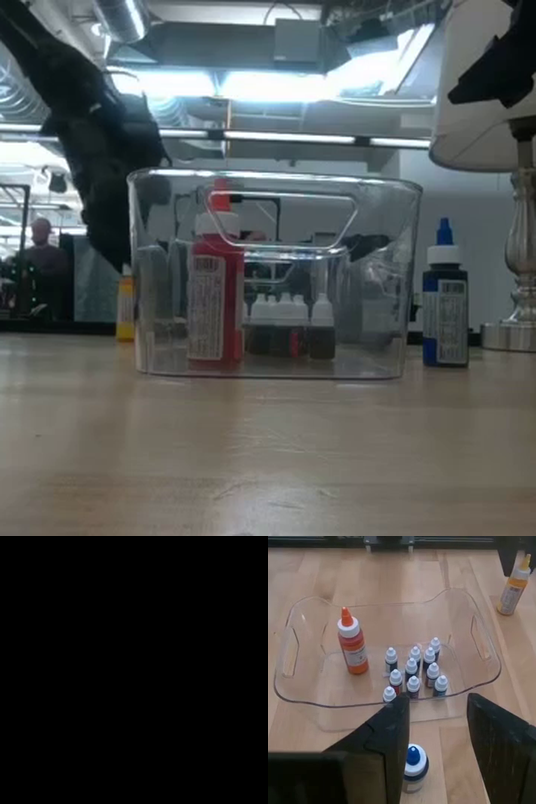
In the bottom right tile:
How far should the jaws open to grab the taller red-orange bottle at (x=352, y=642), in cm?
Around 3.2 cm, I'd say.
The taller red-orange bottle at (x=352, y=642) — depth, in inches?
Around 13.0 in.
